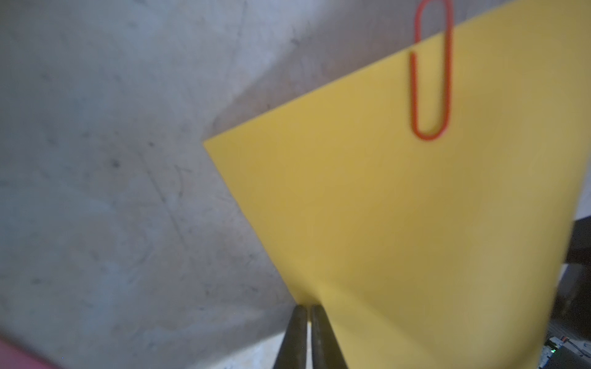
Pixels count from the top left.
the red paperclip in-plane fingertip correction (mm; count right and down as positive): (46, -72)
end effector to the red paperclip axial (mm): 17
